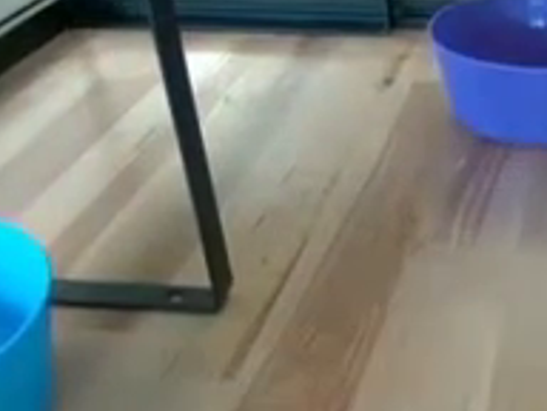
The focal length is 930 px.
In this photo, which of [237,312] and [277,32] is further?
[277,32]

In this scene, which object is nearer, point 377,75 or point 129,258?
point 129,258

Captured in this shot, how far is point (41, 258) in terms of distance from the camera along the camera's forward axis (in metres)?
0.32

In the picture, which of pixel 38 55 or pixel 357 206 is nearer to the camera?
pixel 357 206

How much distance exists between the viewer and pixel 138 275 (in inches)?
15.61

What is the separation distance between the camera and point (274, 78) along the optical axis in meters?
0.56

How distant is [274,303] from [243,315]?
0.01 meters

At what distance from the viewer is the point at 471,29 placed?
508 millimetres

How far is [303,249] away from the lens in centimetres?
39.4

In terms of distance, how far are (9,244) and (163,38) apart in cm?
8.6

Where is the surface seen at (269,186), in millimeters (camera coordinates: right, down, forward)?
(0, -8, 447)

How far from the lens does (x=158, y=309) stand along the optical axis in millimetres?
371

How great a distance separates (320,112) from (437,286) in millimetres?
182

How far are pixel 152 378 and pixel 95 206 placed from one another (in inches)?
5.29

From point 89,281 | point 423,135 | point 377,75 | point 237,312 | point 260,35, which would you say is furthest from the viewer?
point 260,35

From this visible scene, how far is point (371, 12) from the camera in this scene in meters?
0.62

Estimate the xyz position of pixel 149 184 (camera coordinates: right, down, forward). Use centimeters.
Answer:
(-5.4, -0.9, 46.5)

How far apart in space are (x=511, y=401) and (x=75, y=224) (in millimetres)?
223

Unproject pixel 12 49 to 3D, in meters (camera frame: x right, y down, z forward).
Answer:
(-0.147, -0.089, 0.623)

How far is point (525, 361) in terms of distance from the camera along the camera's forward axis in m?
0.31

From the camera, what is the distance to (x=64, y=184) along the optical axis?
1.559ft

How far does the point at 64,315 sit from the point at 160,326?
0.132ft

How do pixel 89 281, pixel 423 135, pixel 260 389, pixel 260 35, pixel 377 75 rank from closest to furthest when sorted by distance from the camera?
pixel 260 389 → pixel 89 281 → pixel 423 135 → pixel 377 75 → pixel 260 35
